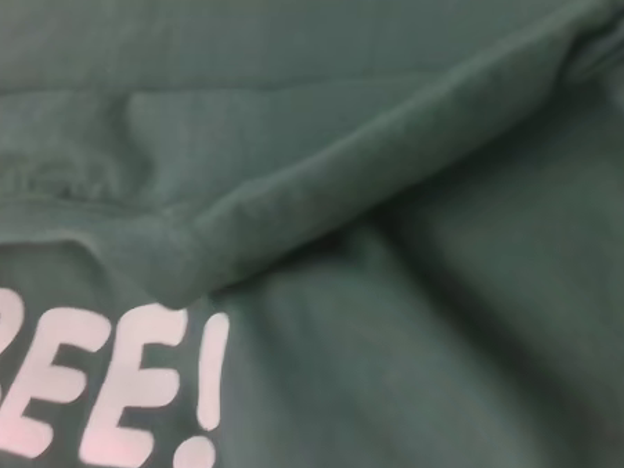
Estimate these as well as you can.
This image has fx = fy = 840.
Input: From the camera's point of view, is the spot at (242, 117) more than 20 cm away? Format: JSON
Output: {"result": true}
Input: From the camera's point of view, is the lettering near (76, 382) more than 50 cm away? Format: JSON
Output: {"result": false}
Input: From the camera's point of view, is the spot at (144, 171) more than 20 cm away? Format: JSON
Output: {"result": true}
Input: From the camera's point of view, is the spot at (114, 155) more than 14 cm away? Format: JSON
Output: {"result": true}
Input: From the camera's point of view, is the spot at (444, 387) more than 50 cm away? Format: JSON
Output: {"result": false}
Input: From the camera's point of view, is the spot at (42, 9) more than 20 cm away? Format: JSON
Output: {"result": true}
